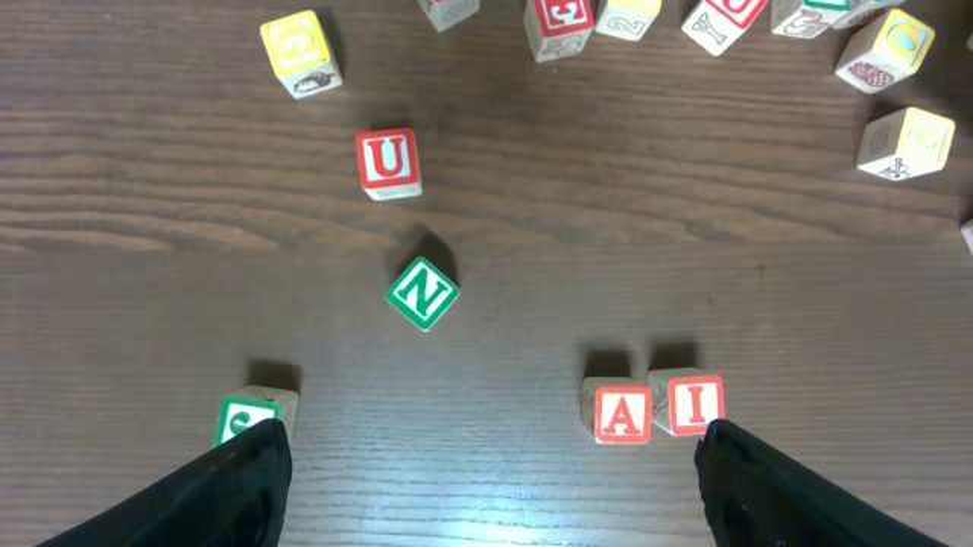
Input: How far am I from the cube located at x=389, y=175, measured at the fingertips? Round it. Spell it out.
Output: nineteen centimetres
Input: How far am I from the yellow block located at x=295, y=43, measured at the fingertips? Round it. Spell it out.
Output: twenty-four centimetres
